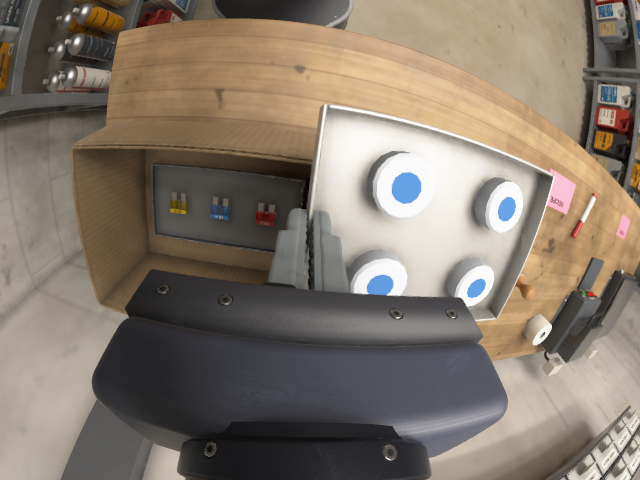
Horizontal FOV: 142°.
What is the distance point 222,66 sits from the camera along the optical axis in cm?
28.7

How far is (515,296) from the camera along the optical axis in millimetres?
496

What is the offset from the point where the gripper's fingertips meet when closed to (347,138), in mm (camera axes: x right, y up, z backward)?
(24, 51, 16)

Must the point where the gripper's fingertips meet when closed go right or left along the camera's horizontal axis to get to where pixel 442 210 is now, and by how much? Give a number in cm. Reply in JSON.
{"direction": "right", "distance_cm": 9.7}

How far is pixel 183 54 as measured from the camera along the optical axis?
0.889 feet

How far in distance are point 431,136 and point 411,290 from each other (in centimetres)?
12.1

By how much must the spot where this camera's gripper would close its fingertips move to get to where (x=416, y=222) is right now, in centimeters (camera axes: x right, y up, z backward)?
(7.6, 0.2, -1.2)

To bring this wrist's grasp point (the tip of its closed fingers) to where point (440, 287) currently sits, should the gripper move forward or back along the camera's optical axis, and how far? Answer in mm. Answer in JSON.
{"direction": "forward", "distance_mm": 39}

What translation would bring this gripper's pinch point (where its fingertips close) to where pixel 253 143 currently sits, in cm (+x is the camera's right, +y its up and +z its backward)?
(-5.0, 7.2, -4.2)

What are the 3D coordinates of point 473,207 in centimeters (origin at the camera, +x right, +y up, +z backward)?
(11.8, 2.5, -17.3)

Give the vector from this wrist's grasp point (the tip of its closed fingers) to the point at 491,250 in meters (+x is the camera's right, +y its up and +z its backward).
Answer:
(0.158, -0.020, -0.029)

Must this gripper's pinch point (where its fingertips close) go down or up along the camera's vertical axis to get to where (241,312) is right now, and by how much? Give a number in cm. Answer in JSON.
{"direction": "down", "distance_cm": 3.0}

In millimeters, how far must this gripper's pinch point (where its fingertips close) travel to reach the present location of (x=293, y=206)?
214

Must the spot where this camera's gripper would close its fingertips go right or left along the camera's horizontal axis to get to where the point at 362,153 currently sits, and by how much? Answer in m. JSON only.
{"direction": "right", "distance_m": 0.034}

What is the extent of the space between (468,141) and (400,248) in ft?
0.295

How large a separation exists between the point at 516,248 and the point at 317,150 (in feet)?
0.671

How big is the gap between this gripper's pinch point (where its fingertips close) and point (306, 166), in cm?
21.1

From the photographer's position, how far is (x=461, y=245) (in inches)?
7.35

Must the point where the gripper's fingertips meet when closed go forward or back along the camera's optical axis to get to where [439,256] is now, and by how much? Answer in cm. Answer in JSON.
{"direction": "forward", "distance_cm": 2.6}

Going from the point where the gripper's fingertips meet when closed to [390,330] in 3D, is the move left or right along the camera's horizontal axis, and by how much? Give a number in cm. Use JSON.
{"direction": "right", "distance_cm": 2.7}
